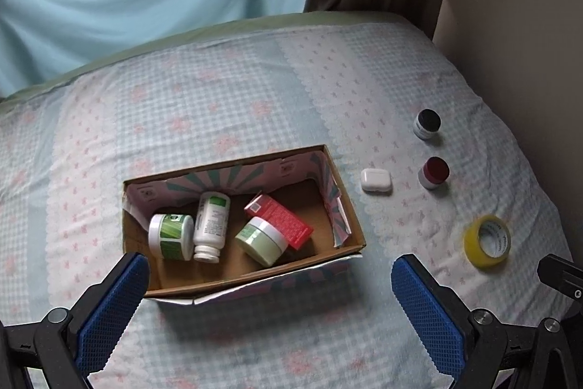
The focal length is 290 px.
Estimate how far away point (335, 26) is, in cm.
76.6
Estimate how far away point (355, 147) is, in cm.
55.2
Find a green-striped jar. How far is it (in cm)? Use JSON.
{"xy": [172, 236], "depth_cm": 39.4}
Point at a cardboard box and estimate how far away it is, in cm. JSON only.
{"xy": [354, 222], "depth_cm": 38.0}
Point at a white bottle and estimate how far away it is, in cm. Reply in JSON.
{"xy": [212, 225], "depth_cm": 43.0}
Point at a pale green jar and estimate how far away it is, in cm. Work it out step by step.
Pixel: (262, 240)
Edge pixels: (244, 226), (279, 257)
Size in the image = √((279 - 244)² + (257 - 226)²) = 47 px
Actual size ≈ 6.8 cm
Distance from the camera = focal length × actual size / size in the image = 290 × 6.8 / 47 = 42.0 cm
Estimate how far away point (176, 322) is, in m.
0.389
